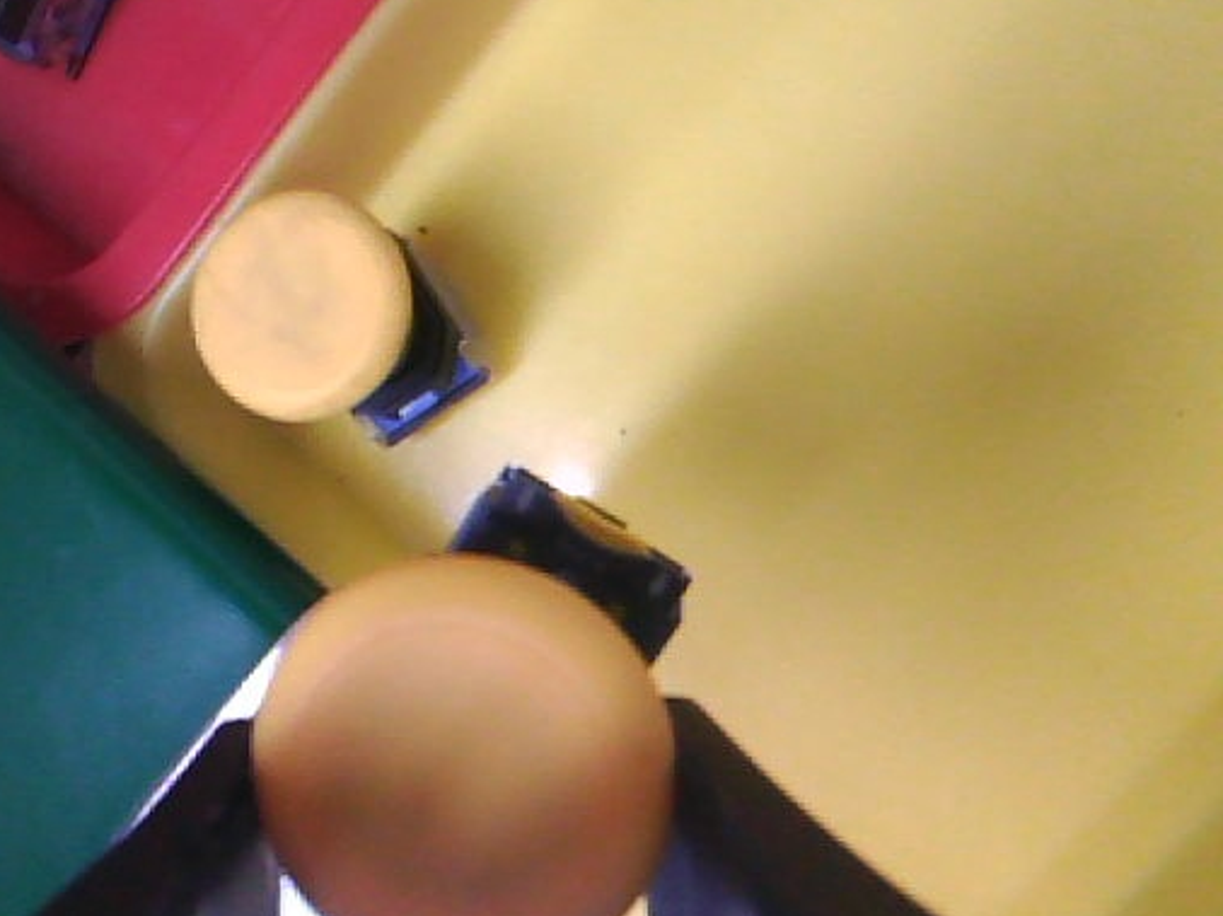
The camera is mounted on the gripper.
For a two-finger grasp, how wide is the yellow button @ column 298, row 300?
I'd estimate 3.8 cm.

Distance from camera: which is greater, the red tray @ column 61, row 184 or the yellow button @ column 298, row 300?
The red tray is further away.

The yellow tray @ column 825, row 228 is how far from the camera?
Estimated at 25.2 cm.

